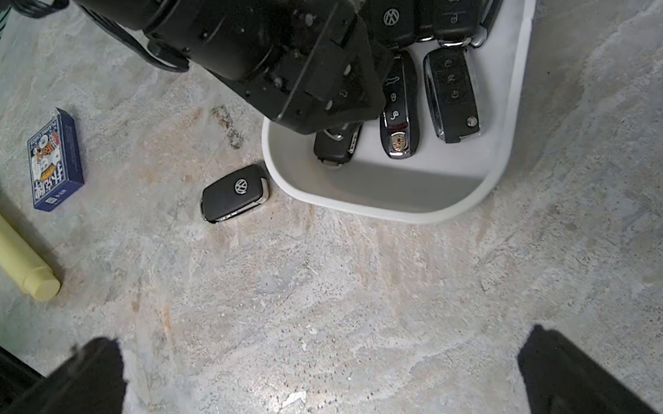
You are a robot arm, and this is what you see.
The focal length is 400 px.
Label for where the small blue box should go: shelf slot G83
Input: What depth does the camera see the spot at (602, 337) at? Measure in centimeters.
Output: around 24.5 cm
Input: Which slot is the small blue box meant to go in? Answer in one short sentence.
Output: It should go in shelf slot G83.
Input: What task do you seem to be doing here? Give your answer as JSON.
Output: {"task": "gathering car key fobs into a bin"}
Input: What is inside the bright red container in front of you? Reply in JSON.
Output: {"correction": "The container is white, not red", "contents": "several black car key fobs"}
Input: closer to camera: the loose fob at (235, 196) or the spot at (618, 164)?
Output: the spot at (618, 164)
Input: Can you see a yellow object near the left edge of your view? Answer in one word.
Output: Yes
